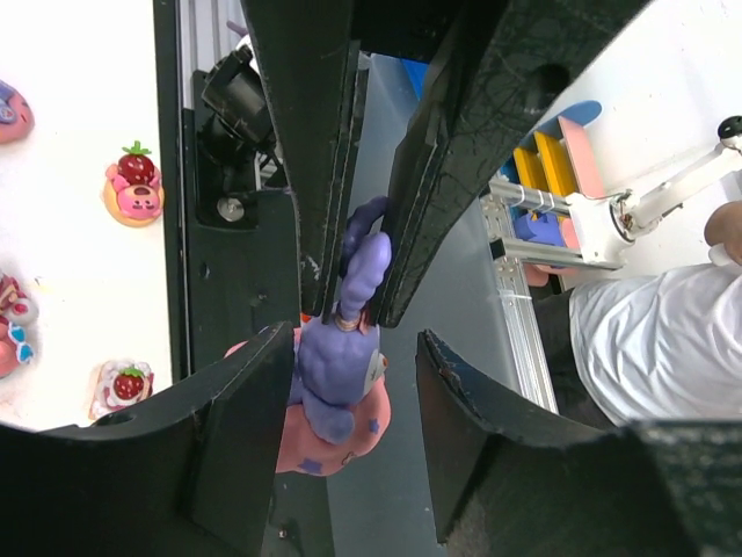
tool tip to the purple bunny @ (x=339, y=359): 17 millimetres
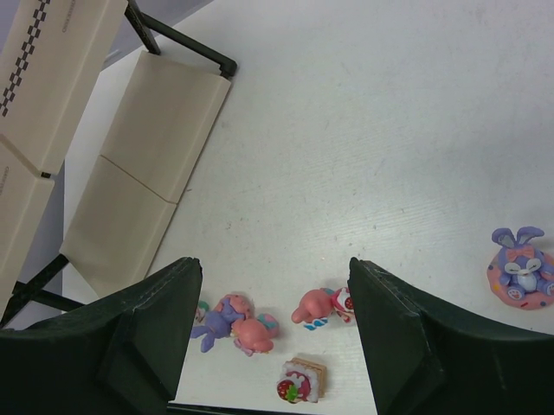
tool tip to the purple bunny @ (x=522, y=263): 279 millimetres
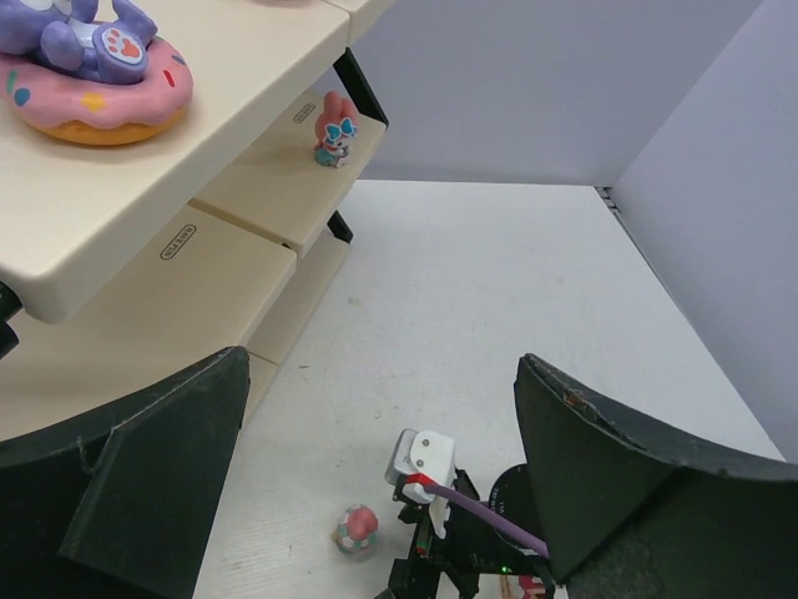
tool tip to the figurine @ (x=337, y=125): 372 millimetres
